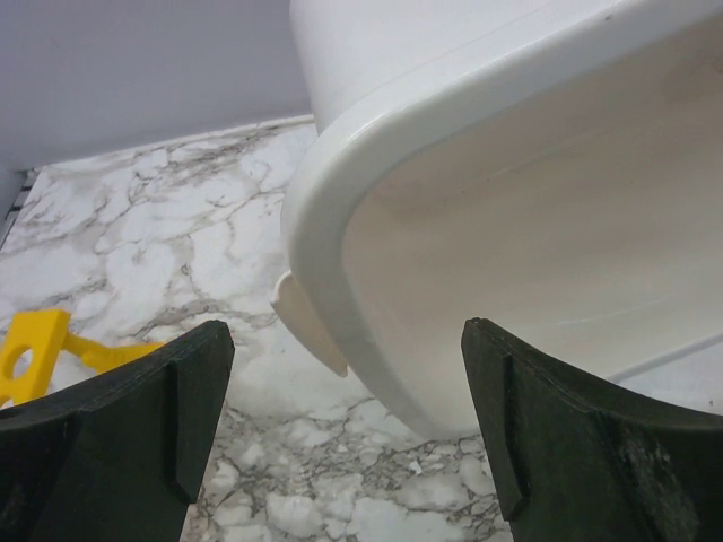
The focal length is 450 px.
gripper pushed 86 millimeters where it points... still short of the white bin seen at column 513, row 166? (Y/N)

Y

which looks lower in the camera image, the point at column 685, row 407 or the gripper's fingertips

the point at column 685, row 407

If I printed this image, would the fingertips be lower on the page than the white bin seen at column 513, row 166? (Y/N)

Y

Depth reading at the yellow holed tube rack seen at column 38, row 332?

280 millimeters

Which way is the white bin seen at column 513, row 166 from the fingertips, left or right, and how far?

right by 123 millimeters

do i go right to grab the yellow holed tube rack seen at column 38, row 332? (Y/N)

N

